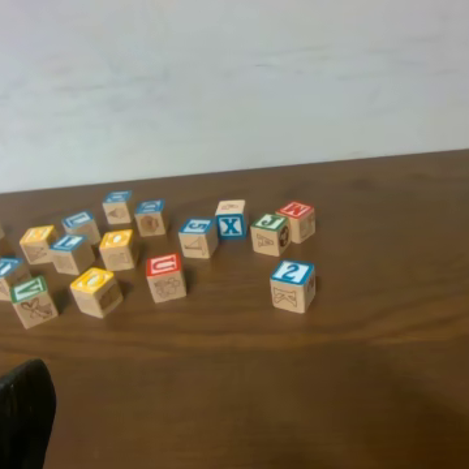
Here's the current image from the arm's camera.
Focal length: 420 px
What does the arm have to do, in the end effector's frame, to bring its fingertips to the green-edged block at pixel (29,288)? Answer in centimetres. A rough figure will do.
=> Go 20 cm left, 13 cm down and 25 cm forward.
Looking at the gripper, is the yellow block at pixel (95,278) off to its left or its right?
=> Confirmed: left.
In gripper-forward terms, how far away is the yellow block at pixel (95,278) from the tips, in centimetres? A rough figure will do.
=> 25 cm ahead.
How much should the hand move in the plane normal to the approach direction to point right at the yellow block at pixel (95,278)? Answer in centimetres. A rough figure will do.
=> To center the yellow block at pixel (95,278) on the tool axis, the gripper moves 14 cm left and 12 cm down.
